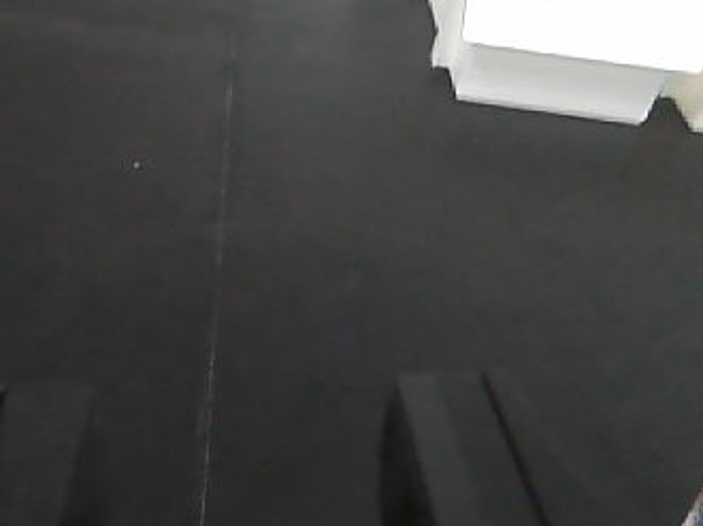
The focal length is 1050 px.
Prompt: Which sits in front relative to the camera, the point at <448, 81> or the point at <237, 284>? Tell me briefly.
Response: Pretty sure it's the point at <237, 284>.

Prompt: Q: distance between the point at <508, 175> and the point at <175, 90>? Round it. Tell me briefly.
Response: My estimate is 21 centimetres.

Prompt: Estimate how far from the lens the point at <508, 175> is. Round it. Tell me briefly.
Response: Approximately 64 centimetres.

